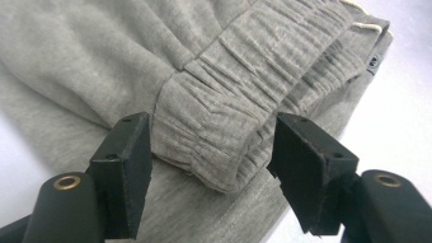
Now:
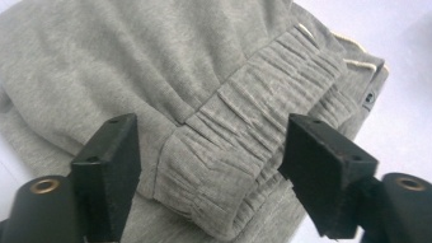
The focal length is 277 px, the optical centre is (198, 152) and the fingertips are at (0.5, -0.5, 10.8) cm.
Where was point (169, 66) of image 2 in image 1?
[167, 9]
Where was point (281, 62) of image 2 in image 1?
[287, 9]
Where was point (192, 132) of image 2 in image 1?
[192, 78]
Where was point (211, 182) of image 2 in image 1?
[214, 126]
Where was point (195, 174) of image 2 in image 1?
[195, 119]
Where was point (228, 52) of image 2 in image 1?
out of view
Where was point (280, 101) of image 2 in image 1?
[286, 47]
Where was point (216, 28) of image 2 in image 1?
out of view
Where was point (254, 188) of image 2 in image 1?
[257, 144]
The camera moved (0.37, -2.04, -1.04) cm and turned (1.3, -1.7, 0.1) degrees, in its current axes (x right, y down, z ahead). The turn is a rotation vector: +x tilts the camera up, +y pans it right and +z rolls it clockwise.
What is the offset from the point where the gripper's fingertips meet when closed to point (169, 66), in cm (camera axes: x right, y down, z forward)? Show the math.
Match in image 1: (167, 9)
Lens distortion: small
Without the rotation = (167, 9) rotated by (-1.3, 1.7, -0.1) degrees = (175, 17)
Parallax in y = 17 - 66 = -49 px
Pixels from centre = 17 - 152 = -135 px
Depth = (focal length * move down - pixels from centre * move ahead) / parallax = (277 * (-2.04) - (-135) * (-1.04)) / (-49) = (-565.08 - 140.4) / (-49) = -705.48 / (-49) = 14.4 cm
Right of the camera = (x - centre x) * depth / focal length = (169 - 198) * 14.4 / 277 = -1.5 cm
Down from the camera = (y - centre y) * depth / focal length = (66 - 152) * 14.4 / 277 = -4.5 cm
Offset = (right, down, depth) - fingertips = (-1.5, -4.5, 14.4) - (0.5, -0.5, 10.8) = (-2.0, -4.0, 3.6) cm
Would closing now pinch that exact spot? no
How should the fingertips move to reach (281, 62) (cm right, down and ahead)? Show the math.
Match in image 1: (287, 9)
Lens distortion: small
Without the rotation = (287, 9) rotated by (-1.3, 1.7, -0.1) degrees = (295, 15)
Parallax in y = 15 - 62 = -47 px
Pixels from centre = 15 - 152 = -137 px
Depth = (focal length * move down - pixels from centre * move ahead) / parallax = (277 * (-2.04) - (-137) * (-1.04)) / (-47) = (-565.08 - 142.48) / (-47) = -707.56 / (-47) = 15.1 cm
Right of the camera = (x - centre x) * depth / focal length = (281 - 198) * 15.1 / 277 = 4.5 cm
Down from the camera = (y - centre y) * depth / focal length = (62 - 152) * 15.1 / 277 = -4.9 cm
Offset = (right, down, depth) - fingertips = (4.5, -4.9, 15.1) - (0.5, -0.5, 10.8) = (4.0, -4.4, 4.3) cm
Would closing now pinch that exact spot? no
